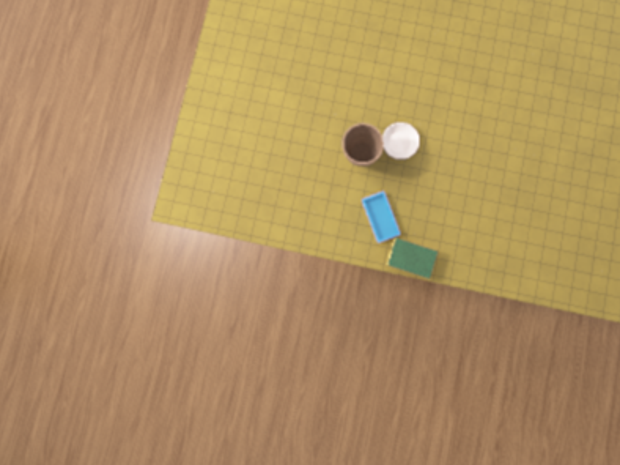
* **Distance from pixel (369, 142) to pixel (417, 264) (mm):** 304
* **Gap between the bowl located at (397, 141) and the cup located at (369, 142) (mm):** 19
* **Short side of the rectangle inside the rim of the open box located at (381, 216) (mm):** 46
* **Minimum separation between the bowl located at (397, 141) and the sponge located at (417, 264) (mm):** 186
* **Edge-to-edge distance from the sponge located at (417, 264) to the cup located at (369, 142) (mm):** 177
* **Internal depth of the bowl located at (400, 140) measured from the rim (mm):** 20
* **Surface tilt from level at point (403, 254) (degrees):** 0
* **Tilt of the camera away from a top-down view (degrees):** 5
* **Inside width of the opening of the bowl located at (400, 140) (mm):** 83
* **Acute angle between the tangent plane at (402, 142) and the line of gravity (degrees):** 88
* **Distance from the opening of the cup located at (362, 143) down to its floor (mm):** 111
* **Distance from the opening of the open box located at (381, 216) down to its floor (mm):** 14
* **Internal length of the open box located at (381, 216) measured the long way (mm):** 98
